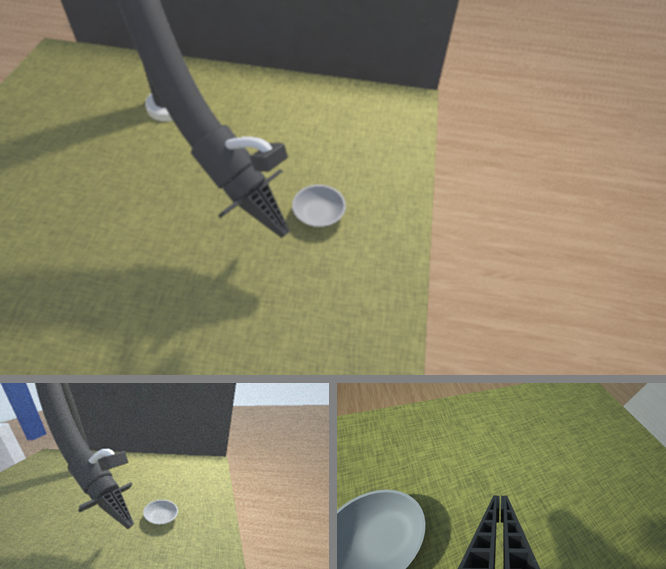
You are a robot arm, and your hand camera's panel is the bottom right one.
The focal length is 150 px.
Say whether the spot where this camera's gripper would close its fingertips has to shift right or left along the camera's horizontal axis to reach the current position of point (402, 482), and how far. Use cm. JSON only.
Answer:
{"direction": "left", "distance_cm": 12.6}

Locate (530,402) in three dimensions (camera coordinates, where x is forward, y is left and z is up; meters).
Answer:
(0.299, -0.058, 0.147)

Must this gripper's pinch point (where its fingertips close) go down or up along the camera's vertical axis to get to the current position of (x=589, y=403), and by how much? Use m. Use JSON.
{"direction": "up", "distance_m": 0.179}

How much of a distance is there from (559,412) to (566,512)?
0.202m

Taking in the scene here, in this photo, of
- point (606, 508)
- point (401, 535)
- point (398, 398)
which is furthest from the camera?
point (398, 398)

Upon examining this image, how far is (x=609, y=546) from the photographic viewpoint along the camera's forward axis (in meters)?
0.198

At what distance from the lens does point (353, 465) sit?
192 mm

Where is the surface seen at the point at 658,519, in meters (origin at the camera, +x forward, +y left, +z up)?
(0.227, -0.238, -0.066)

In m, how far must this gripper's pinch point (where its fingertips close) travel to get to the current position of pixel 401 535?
0.124

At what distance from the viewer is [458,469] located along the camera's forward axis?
0.697ft

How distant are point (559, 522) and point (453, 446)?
0.185 m

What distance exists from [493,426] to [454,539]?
18.4 centimetres

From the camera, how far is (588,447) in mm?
269

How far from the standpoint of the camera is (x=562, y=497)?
0.717 ft

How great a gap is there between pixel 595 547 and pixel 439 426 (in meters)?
0.284

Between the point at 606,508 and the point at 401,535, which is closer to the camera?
the point at 401,535

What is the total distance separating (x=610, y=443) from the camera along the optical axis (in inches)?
11.14

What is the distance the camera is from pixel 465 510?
0.190m

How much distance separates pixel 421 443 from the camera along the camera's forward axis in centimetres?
22.2

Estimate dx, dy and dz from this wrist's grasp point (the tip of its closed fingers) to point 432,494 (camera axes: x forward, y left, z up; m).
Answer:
(0.072, 0.087, -0.003)

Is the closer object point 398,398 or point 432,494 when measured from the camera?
point 432,494

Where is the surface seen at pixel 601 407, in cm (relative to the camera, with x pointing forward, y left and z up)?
(32.8, -21.8, 15.1)

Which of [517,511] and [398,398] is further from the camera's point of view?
[398,398]

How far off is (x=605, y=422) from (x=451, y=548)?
1.177 ft

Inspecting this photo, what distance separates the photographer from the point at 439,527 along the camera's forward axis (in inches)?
6.96

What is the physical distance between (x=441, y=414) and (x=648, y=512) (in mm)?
364

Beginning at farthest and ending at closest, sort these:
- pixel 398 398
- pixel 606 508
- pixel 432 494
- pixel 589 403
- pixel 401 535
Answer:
pixel 398 398 > pixel 589 403 > pixel 606 508 > pixel 432 494 > pixel 401 535
